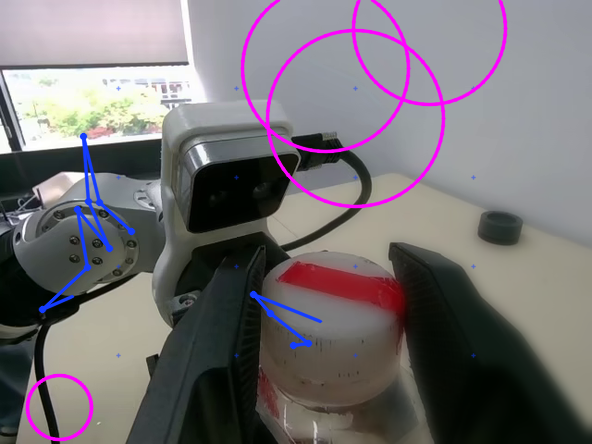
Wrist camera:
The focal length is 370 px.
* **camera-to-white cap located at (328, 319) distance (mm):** 82
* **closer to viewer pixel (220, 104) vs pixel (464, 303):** pixel (464, 303)
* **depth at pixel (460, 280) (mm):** 73
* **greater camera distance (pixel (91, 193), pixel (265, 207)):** pixel (91, 193)
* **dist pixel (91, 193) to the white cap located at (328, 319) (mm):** 183
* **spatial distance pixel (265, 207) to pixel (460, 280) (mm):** 95
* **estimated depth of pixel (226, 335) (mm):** 63
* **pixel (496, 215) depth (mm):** 593
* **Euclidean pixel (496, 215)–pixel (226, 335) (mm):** 634
